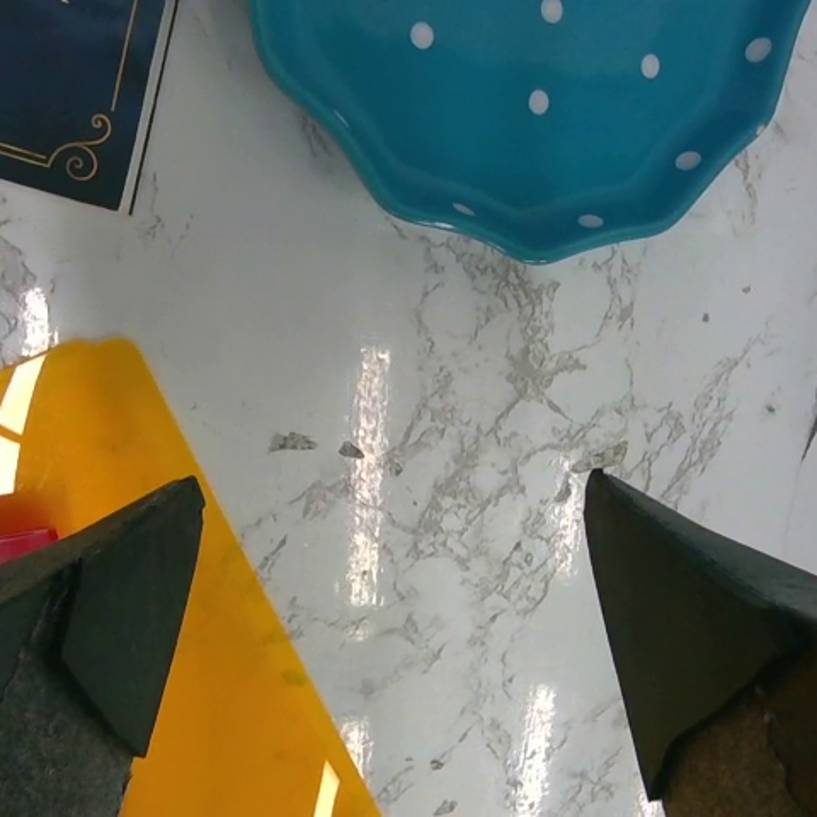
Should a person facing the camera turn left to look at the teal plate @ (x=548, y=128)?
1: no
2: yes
2

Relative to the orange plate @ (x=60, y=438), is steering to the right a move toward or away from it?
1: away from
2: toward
1

